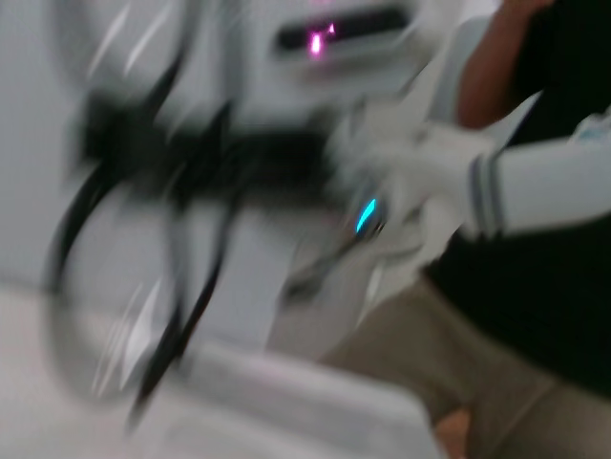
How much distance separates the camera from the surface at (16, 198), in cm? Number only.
62.9
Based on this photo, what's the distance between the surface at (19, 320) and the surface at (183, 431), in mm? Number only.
204
